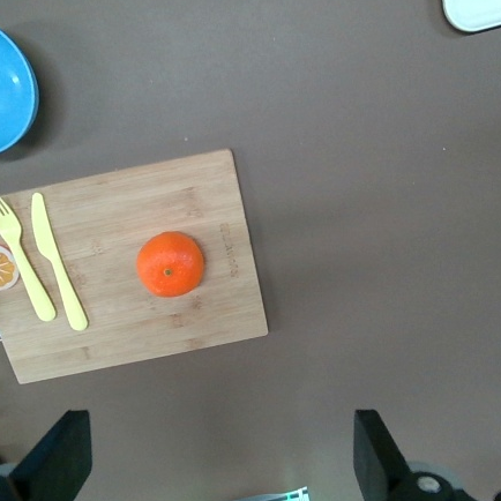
Looking at the picture, what's the actual width of the orange seen at <170, 263>, in metres?
0.074 metres
Camera distance of the wooden cutting board, in metres?
0.522 metres
I'd like to know the distance between the orange seen at <170, 263> and the wooden cutting board seen at <105, 216>. In metres, please.
0.105 metres
